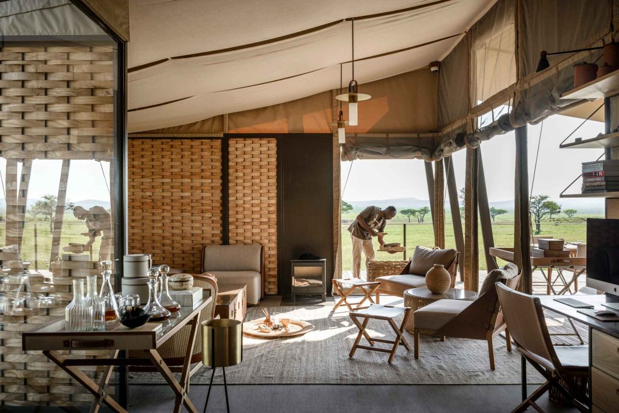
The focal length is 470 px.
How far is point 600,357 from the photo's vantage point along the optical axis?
8.38ft

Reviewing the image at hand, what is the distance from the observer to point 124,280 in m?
2.65

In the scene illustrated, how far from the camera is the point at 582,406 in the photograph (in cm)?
279

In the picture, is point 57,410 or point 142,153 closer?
point 57,410

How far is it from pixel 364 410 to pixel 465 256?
3.93m

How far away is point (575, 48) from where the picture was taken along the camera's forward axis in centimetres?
417

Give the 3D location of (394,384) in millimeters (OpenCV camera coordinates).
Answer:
(695, 1459, 3832)

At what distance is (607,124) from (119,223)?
376 cm

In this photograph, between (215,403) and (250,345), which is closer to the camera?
(215,403)

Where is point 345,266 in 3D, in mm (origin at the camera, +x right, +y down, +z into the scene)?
(1094, 1839, 14250)

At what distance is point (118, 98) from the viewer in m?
3.27

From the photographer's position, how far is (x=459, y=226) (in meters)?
7.70

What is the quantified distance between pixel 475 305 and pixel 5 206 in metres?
3.66

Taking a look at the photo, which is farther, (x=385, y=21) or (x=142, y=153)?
(x=142, y=153)

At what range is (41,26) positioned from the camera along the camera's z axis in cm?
252

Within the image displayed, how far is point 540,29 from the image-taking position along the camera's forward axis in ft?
15.6

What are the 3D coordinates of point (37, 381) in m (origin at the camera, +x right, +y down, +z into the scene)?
(-1.47, 0.95, 2.53)

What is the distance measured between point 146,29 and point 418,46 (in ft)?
14.5

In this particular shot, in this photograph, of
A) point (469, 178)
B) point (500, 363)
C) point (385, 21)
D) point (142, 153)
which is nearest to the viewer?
point (500, 363)

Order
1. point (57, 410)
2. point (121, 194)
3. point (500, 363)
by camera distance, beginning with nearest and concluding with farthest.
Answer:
point (57, 410)
point (121, 194)
point (500, 363)

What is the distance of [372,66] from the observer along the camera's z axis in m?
7.11

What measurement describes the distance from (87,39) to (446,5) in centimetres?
407

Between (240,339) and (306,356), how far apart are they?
1.97m
